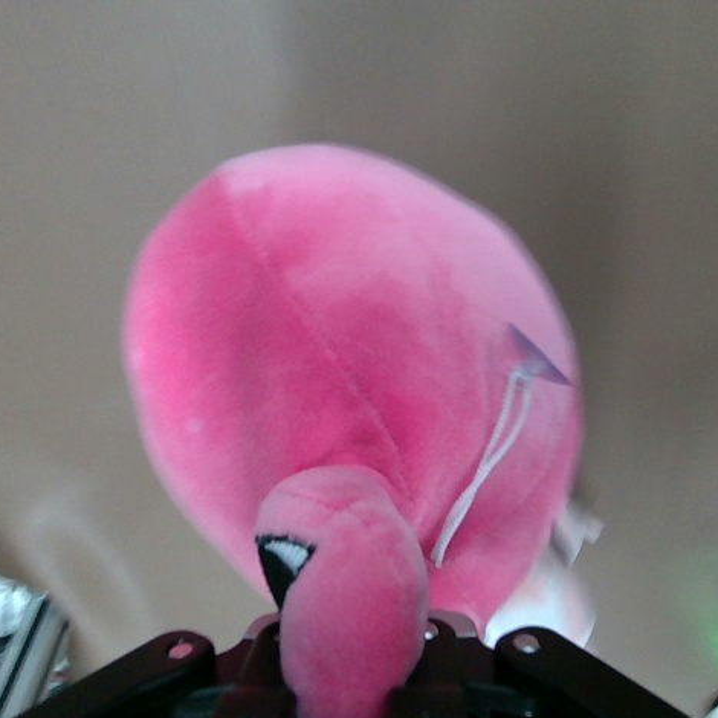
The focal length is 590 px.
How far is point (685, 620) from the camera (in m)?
0.859
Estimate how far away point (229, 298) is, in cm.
14.3
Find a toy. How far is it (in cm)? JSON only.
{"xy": [346, 352], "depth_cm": 14.4}
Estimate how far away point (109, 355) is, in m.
0.506
